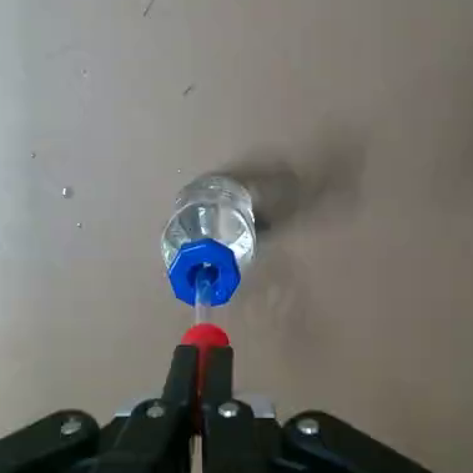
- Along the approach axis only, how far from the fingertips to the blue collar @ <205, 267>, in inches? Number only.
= 3.7
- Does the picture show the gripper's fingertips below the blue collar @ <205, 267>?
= yes
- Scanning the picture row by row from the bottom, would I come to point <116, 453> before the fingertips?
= yes
